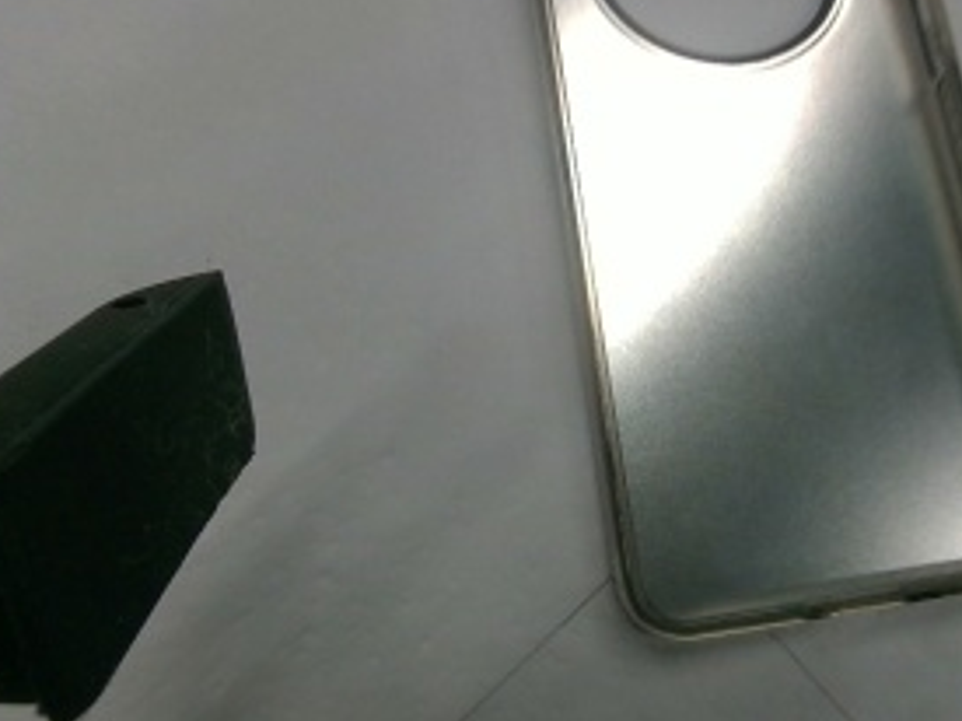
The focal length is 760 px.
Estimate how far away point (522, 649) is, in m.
0.12
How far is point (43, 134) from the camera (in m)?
0.13
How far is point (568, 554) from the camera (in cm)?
12.4
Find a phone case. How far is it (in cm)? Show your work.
Location: (788, 313)
Edge pixels: (780, 44), (853, 606)
Span in the image = √((853 − 780)² + (606 − 44)²) = 567 px
True span ≈ 10.7 cm
Depth = focal length × true span ÷ span in the image = 760 × 10.7 ÷ 567 = 14.3 cm
